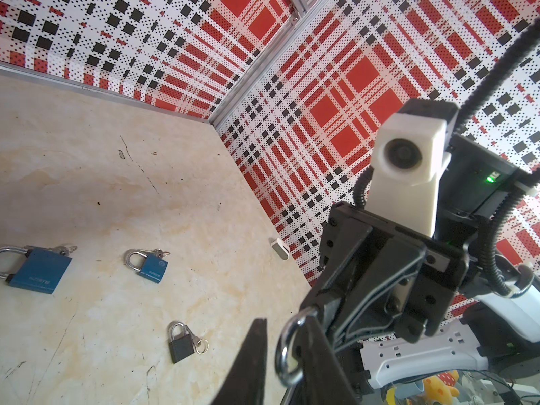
Q: Would a coin placed midway between the small blue padlock at column 151, row 267 and the large blue padlock at column 39, row 268 be on the left of the large blue padlock at column 39, row 268 in the photo? Answer in JSON.
A: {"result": "no"}
Q: Nudging the small blue padlock at column 151, row 267 sideways with fingers on its left side in the camera's view: away from the gripper or toward the gripper? Answer in JSON.
A: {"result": "toward the gripper"}
